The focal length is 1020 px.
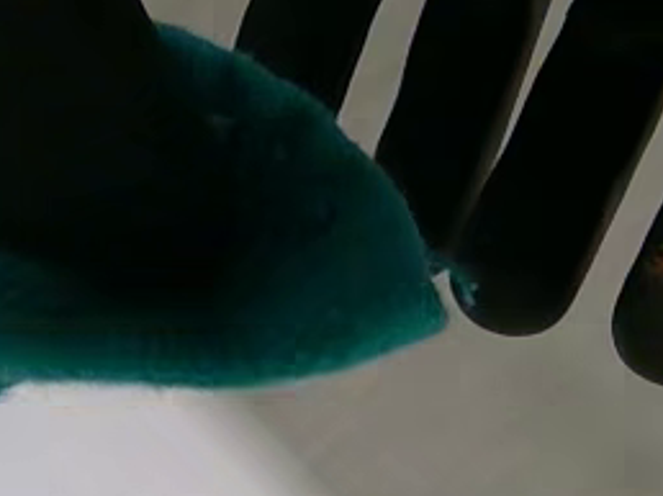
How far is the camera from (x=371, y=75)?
23.17 inches

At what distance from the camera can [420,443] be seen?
590 mm

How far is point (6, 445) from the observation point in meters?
0.389

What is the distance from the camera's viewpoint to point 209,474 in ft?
1.583

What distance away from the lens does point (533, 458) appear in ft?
1.869

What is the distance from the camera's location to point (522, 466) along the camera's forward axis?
1.875 ft

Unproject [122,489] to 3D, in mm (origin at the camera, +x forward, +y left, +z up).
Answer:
(422, 88, -102)

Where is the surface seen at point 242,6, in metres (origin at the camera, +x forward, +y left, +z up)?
(0.611, 0.051, 0.139)

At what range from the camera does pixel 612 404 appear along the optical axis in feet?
1.818

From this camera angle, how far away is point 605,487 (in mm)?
558

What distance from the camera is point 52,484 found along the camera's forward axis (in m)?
0.392

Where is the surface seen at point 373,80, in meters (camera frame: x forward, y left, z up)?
(0.588, -0.025, 0.093)
